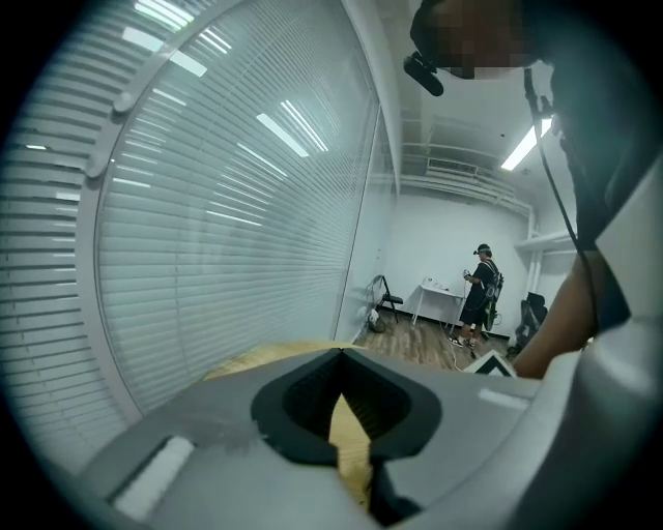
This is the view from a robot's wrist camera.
Q: What's the depth to pixel 377,344? Round it.
A: 1.9 meters
Q: What's the depth to pixel 288,324? Round it.
A: 0.6 meters
Q: What's the depth to pixel 363,146? Round it.
A: 0.9 meters
Q: What's the depth to pixel 449,251? Round it.
A: 2.8 meters
Q: What's the depth to pixel 457,218? Round it.
A: 2.7 meters
Q: What's the depth to pixel 411,128? Round it.
A: 2.1 meters
